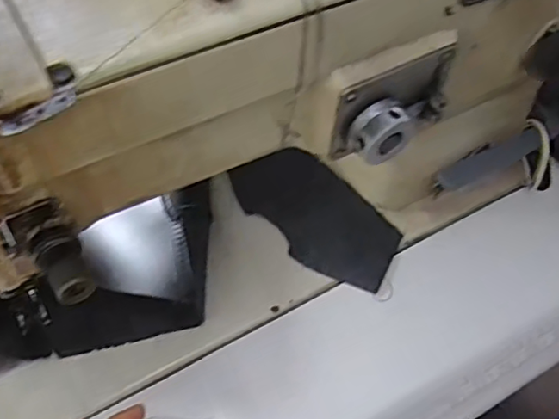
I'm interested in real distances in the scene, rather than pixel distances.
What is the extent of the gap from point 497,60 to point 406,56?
93mm

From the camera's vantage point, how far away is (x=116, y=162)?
11.53 inches

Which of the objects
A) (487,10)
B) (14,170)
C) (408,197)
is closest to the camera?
(14,170)

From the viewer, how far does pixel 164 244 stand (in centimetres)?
39.9

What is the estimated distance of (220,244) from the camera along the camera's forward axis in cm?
46.2

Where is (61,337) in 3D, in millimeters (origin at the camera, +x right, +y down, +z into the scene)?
(-149, 87, 406)

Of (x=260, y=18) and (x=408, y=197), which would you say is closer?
(x=260, y=18)

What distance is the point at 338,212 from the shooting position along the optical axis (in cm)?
46.9

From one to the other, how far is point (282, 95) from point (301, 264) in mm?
171

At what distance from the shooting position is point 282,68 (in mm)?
296

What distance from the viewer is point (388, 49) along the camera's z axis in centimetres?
32.2

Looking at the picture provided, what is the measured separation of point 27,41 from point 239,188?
0.256m

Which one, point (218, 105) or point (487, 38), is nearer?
point (218, 105)

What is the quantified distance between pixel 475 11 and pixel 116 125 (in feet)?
0.676

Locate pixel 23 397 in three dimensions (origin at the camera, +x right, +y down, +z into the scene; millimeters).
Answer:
(-163, 120, 378)

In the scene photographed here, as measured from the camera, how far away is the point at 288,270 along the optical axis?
45.2 cm

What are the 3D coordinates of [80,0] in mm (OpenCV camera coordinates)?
(-86, -90, 259)

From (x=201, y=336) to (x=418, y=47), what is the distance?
0.234 meters

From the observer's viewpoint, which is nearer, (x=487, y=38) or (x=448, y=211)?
(x=487, y=38)

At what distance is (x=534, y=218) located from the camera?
48.7cm

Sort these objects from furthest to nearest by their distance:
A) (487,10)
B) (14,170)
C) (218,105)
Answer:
(487,10) → (218,105) → (14,170)

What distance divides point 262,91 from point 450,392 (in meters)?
0.255

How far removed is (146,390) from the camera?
1.268ft
